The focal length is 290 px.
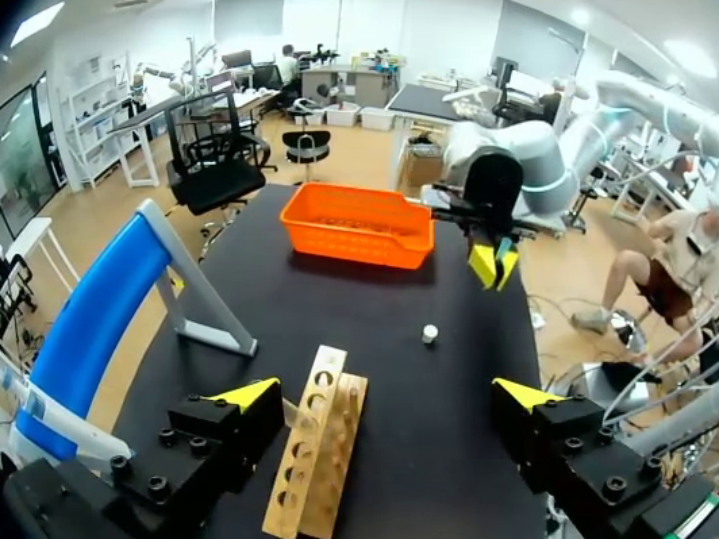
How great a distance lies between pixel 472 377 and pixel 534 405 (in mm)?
381

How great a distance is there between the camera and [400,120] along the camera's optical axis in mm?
1615

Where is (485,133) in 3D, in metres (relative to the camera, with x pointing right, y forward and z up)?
(0.217, 0.429, 0.244)

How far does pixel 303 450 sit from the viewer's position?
0.26 m

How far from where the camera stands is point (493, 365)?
42.3 cm

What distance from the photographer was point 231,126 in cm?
144.1

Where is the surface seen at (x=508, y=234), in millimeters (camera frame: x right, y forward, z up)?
(180, 314, 44)

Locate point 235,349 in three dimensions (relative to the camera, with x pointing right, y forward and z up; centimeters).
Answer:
(-19.9, 41.6, -12.5)

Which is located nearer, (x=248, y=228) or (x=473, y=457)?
(x=473, y=457)

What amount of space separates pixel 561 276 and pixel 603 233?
1261mm

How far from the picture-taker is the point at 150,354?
15.78 inches

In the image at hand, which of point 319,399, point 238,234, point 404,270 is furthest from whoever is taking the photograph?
point 238,234

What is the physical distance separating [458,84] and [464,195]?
12.125ft

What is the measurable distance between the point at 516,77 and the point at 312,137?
4094 mm

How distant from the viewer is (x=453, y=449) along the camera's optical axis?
0.33m

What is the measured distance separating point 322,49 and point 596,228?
4.43m

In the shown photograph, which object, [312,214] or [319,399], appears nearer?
[319,399]

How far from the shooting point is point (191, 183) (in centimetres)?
140.1

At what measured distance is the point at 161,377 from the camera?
1.229ft

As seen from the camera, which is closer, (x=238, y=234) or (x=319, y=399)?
(x=319, y=399)

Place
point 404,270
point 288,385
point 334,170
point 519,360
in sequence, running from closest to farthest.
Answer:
1. point 288,385
2. point 519,360
3. point 404,270
4. point 334,170

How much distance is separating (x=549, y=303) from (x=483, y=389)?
4.876ft

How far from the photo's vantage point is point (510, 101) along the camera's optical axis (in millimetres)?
3481
